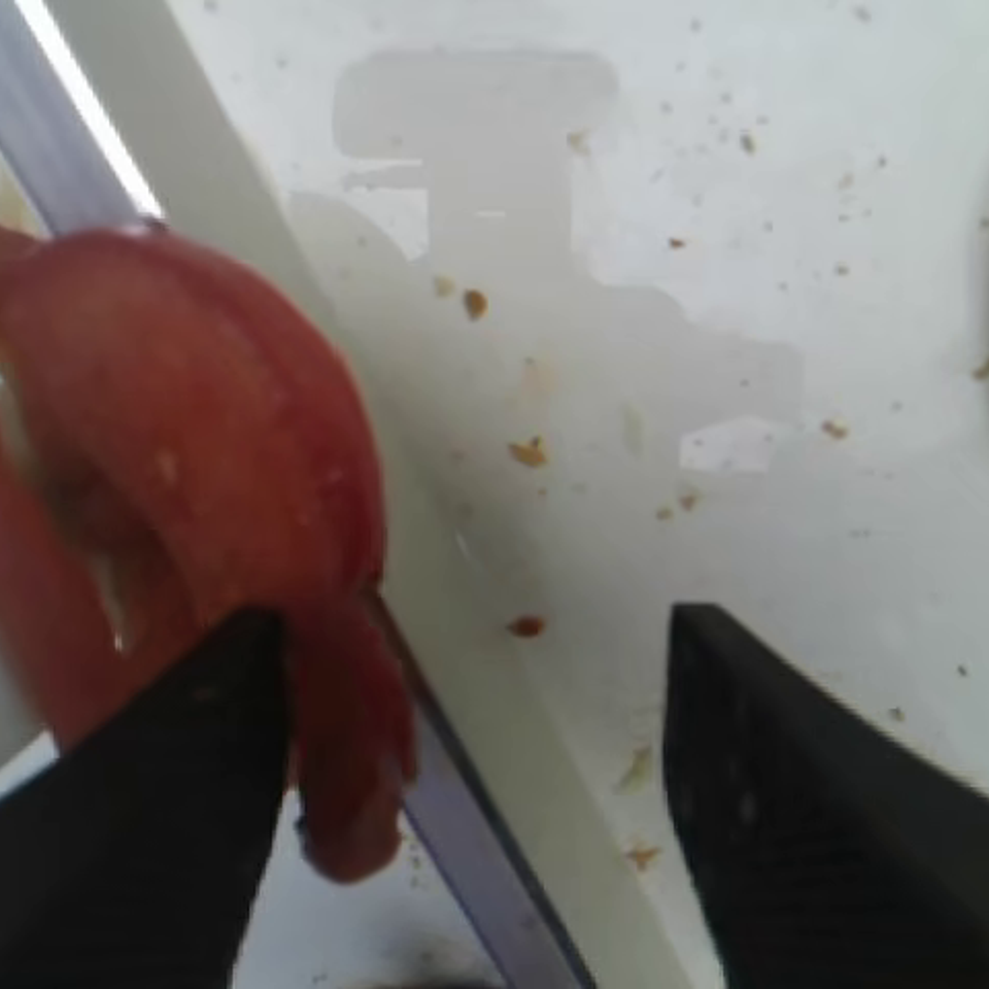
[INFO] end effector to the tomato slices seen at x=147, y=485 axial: 0.3 in
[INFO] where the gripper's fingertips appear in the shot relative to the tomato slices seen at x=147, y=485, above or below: below
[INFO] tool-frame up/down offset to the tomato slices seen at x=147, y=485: up 0.9 in
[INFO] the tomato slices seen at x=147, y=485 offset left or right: left 1.5 in
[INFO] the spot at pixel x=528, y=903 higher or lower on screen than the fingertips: lower
